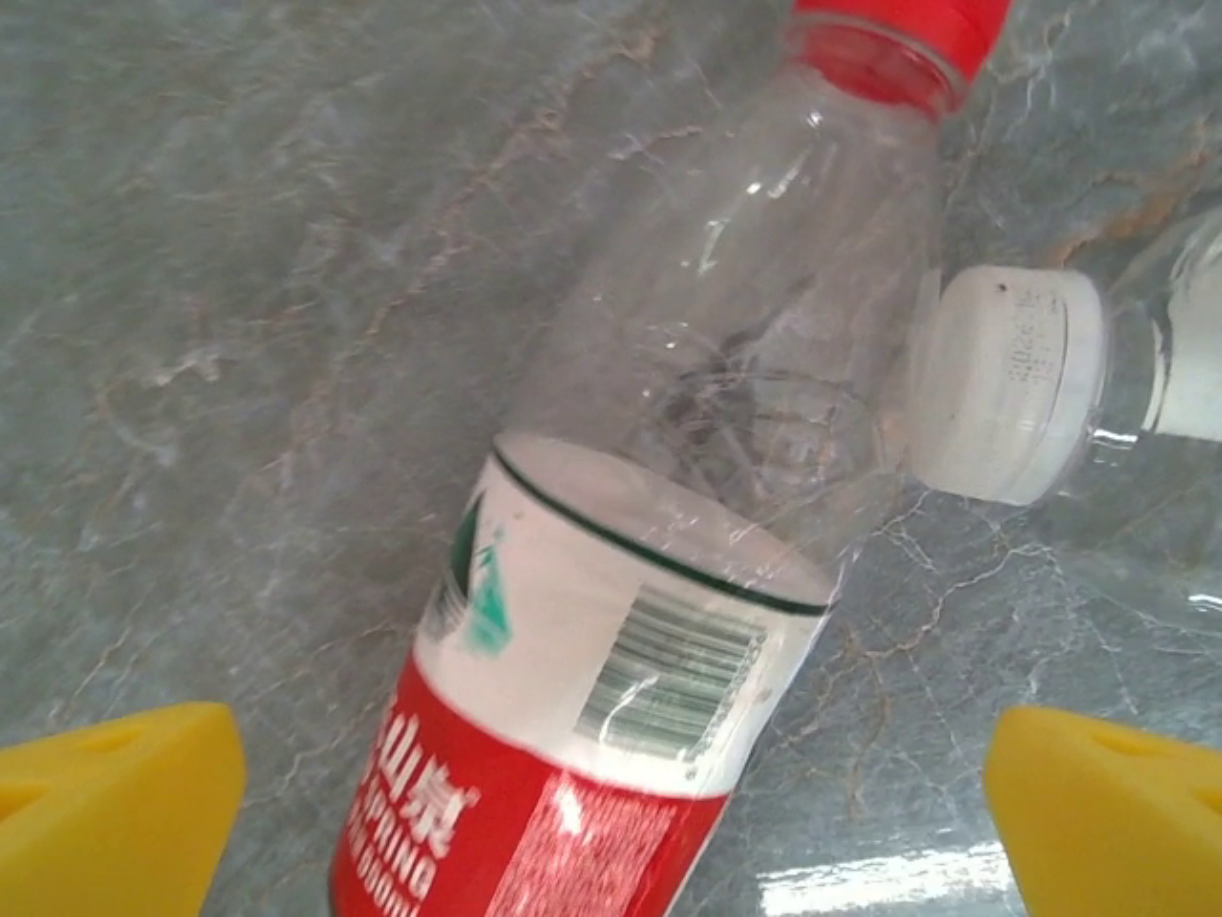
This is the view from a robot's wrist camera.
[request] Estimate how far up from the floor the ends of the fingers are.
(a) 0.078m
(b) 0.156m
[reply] (a)
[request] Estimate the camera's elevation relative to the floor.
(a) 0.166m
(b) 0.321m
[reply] (a)
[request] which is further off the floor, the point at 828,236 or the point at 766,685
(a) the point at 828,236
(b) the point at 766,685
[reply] (b)
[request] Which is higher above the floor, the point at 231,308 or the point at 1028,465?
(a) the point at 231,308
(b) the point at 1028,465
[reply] (b)
